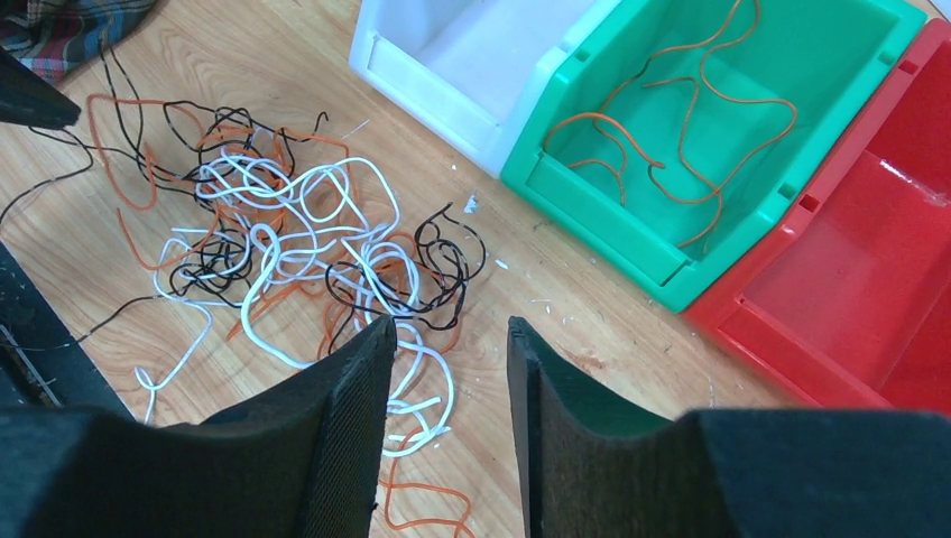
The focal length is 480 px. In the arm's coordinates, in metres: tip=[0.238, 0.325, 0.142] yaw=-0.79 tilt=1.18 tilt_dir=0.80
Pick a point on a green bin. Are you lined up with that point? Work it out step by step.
Green bin: at (594, 230)
Spot straight below the gripper: (468, 371)
Offset right in the picture ≈ 0.068 m
Offset up in the picture ≈ 0.070 m
Picture right, in the arm's axes = (cos(yaw), sin(yaw)) = (cos(-0.79), sin(-0.79)) = (0.704, -0.710)
Picture up, in the arm's axes = (-sin(yaw), cos(yaw)) = (0.710, 0.704)
Move = offset right · picture right + offset up · picture up = 0.068 · (0.704, -0.710) + 0.070 · (0.710, 0.704) = (0.098, 0.001) m
New position = tip + move = (0.238, 0.325) + (0.098, 0.001) = (0.336, 0.326) m
Distance to move = √(0.098² + 0.001²) = 0.098 m
Lined up (within 0.02 m)? 0.098 ≥ 0.02, so no
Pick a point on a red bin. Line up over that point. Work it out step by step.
Red bin: at (774, 359)
Spot straight below the gripper: (468, 371)
Offset right in the picture ≈ 0.149 m
Offset up in the picture ≈ 0.003 m
Picture right, in the arm's axes = (cos(yaw), sin(yaw)) = (cos(-0.79), sin(-0.79)) = (0.704, -0.710)
Picture up, in the arm's axes = (-sin(yaw), cos(yaw)) = (0.710, 0.704)
Move = offset right · picture right + offset up · picture up = 0.149 · (0.704, -0.710) + 0.003 · (0.710, 0.704) = (0.107, -0.104) m
New position = tip + move = (0.238, 0.325) + (0.107, -0.104) = (0.345, 0.221) m
Distance to move = √(0.107² + (-0.104)²) = 0.149 m
Already lined up (within 0.02 m)? 0.149 ≥ 0.02, so no
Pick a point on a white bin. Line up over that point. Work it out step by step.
White bin: at (432, 101)
Spot straight below the gripper: (468, 371)
Offset right in the picture ≈ -0.020 m
Offset up in the picture ≈ 0.147 m
Picture right, in the arm's axes = (cos(yaw), sin(yaw)) = (cos(-0.79), sin(-0.79)) = (0.704, -0.710)
Picture up, in the arm's axes = (-sin(yaw), cos(yaw)) = (0.710, 0.704)
Move = offset right · picture right + offset up · picture up = -0.020 · (0.704, -0.710) + 0.147 · (0.710, 0.704) = (0.090, 0.118) m
New position = tip + move = (0.238, 0.325) + (0.090, 0.118) = (0.328, 0.443) m
Distance to move = √(0.090² + 0.118²) = 0.148 m
Already lined up (within 0.02 m)? 0.148 ≥ 0.02, so no
